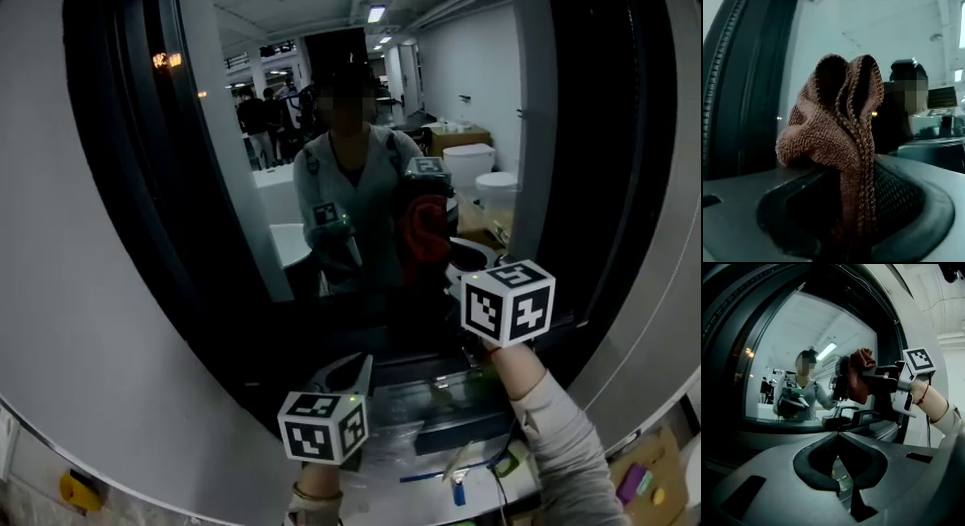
The picture puts the cloth at [836, 121] at a depth of 9.5 cm.
The picture puts the spot at pixel [838, 103] at a depth of 9.7 cm.
The picture puts the spot at pixel [950, 36] at a depth of 166.1 cm.
The picture puts the spot at pixel [798, 76] at a depth of 46.5 cm.
The picture puts the spot at pixel [789, 17] at a depth of 40.2 cm.
